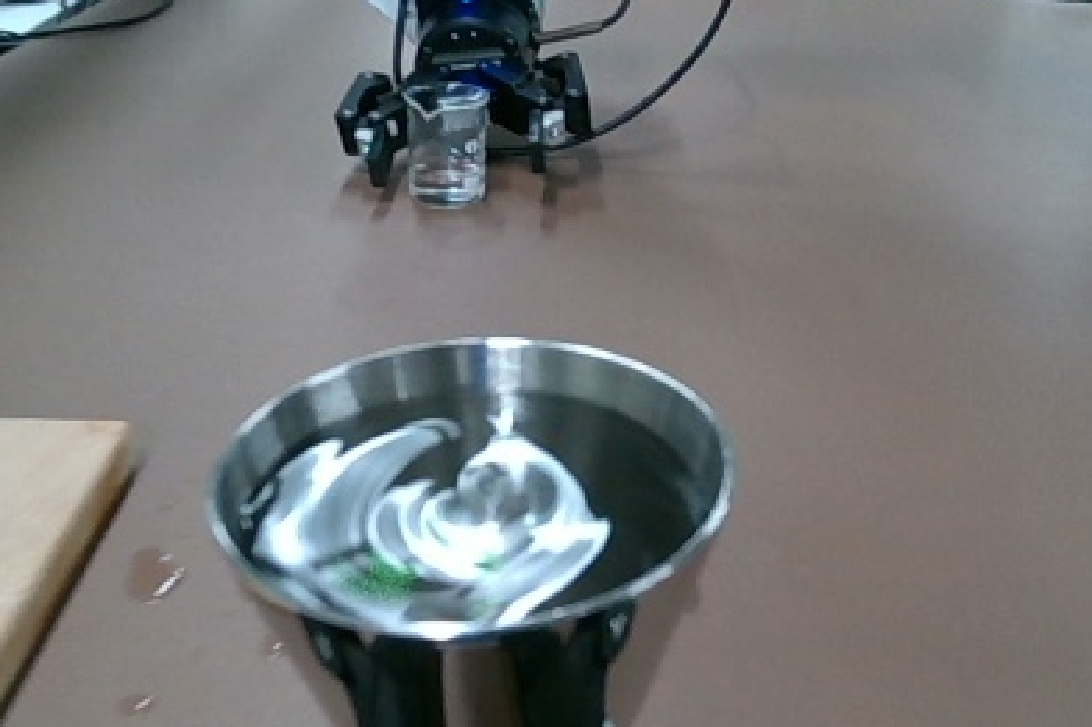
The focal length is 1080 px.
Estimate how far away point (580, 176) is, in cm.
68.2
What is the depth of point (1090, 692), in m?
0.325
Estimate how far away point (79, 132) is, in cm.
70.1
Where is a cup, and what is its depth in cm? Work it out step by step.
Pixel: (447, 112)
Opposite edges: (447, 84), (447, 207)
Size in pixels = 207 - 84 = 123 px
True size ≈ 6.9 cm
Depth = focal length * true size / size in pixels = 1080 * 6.9 / 123 = 60.6 cm
